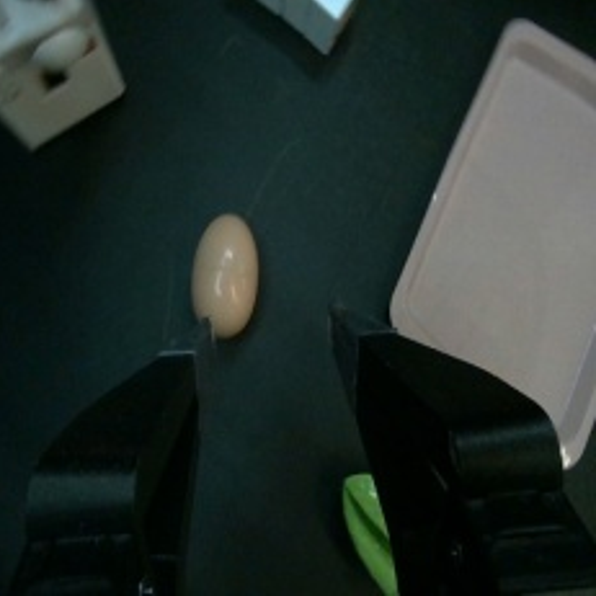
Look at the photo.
- Could a parallel gripper set to 0.02m close around the egg? True or false?
- False.
- Depth of the egg from the viewer? Round it.
- 0.24m.
